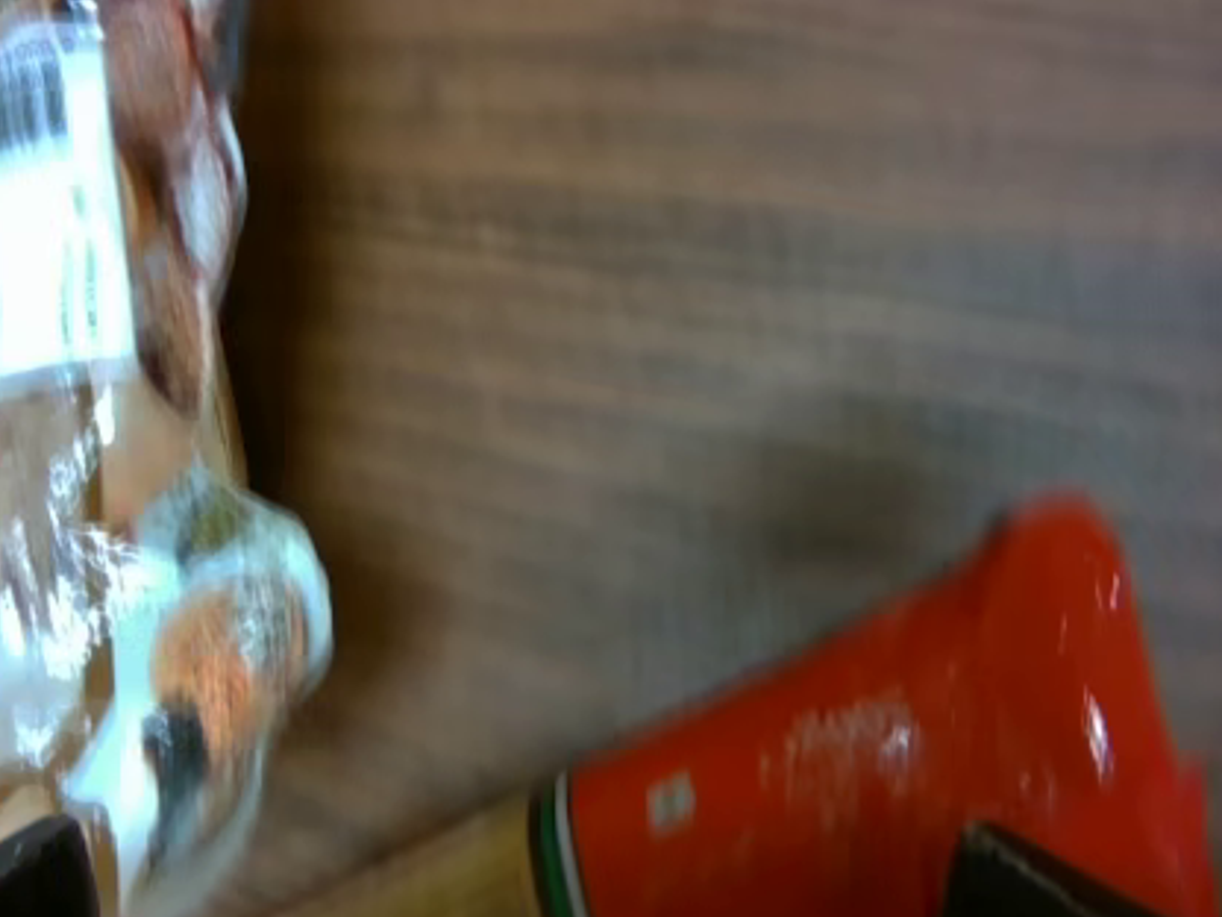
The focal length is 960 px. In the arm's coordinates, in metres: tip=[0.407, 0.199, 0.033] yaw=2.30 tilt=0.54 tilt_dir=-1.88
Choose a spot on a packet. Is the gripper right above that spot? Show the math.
Packet: pixel (680, 906)
Where the gripper would land: (550, 826)
Error right in the picture ≈ 0.015 m
Error up in the picture ≈ -0.006 m
Picture right, in the arm's axes = (cos(yaw), sin(yaw)) = (cos(2.30), sin(2.30)) = (-0.666, 0.746)
Picture up, in the arm's axes = (-sin(yaw), cos(yaw)) = (-0.746, -0.666)
Move = error right × picture right + error up × picture up = 0.015 × (-0.666, 0.746) + (-0.006) × (-0.746, -0.666) = (-0.006, 0.015) m
Goal = tip + move = (0.407, 0.199) + (-0.006, 0.015) = (0.401, 0.214) m
Length of the move = √((-0.006)² + 0.015²) = 0.016 m
Lined up (within 0.02 m)? 0.016 < 0.02, so yes
